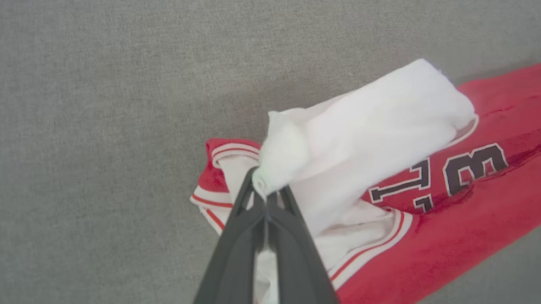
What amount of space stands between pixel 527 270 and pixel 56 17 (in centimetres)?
51.8

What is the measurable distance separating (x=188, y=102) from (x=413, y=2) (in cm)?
26.7

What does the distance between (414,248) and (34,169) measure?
308mm

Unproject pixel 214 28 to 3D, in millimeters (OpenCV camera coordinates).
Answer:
(-51, -114, 236)

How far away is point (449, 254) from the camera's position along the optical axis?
0.240 m

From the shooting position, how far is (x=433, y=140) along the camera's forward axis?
0.428 feet

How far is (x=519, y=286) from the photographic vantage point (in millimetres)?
273

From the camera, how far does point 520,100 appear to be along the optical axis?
0.253 meters

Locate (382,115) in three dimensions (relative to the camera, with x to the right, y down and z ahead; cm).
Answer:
(5.4, -1.8, 12.6)

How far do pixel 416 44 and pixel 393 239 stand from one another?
0.197 metres

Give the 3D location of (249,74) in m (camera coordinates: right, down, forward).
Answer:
(-0.018, -0.069, 0.233)

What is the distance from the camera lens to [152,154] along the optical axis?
0.211 metres

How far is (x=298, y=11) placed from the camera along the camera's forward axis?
253 mm

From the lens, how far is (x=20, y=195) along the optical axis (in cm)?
19.3

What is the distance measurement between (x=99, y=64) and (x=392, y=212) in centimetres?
27.0

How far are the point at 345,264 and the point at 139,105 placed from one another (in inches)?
8.19

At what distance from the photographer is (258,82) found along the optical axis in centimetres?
23.3

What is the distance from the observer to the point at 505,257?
26.9 centimetres
